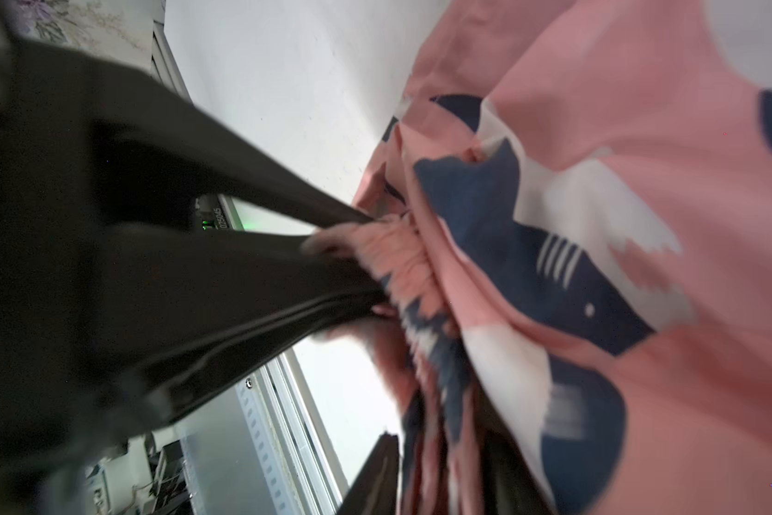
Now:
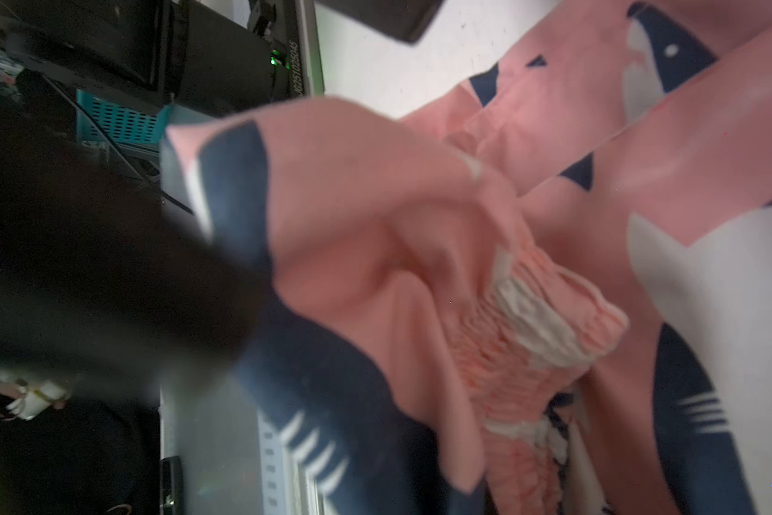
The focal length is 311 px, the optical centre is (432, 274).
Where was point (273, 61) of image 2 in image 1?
[206, 226]
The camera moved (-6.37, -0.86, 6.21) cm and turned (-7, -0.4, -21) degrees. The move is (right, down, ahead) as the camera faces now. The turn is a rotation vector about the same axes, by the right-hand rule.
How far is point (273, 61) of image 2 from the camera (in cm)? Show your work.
In image 1: (206, 226)
Lens distortion: small, but non-square pixels can throw off triangulation
Depth ≈ 22.1 cm
